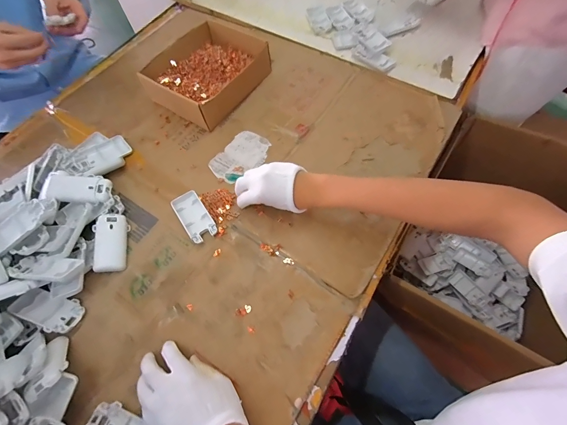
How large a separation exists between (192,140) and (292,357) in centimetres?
42.4

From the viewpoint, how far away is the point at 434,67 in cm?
63.8

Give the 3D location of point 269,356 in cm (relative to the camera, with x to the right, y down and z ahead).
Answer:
(-1.9, 19.8, 42.0)

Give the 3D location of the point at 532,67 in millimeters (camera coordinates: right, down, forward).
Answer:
(504, -294, 618)

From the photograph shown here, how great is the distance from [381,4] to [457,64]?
23.7 cm

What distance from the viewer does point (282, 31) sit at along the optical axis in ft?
2.367

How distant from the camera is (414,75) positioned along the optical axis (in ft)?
2.084

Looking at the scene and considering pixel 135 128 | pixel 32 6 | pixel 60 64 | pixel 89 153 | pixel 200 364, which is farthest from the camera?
pixel 60 64

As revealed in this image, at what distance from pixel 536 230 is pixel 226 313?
38.9 centimetres

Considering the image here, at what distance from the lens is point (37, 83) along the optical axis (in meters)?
0.768

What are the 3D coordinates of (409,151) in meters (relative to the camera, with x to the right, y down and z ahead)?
(0.234, -0.113, 0.568)

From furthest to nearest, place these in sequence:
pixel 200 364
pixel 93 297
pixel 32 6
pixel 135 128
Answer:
pixel 32 6 → pixel 135 128 → pixel 93 297 → pixel 200 364

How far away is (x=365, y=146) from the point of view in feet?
1.900

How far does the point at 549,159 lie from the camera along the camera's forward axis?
66.1cm

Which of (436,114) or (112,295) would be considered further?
(436,114)

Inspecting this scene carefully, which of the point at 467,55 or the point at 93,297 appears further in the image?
the point at 467,55

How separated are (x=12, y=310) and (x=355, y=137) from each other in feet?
2.006

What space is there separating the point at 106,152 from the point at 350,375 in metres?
0.636

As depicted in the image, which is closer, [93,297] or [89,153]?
[93,297]

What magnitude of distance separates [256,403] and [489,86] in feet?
2.587

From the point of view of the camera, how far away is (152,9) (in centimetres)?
110.8

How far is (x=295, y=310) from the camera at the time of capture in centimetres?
44.4

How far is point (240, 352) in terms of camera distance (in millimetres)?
423
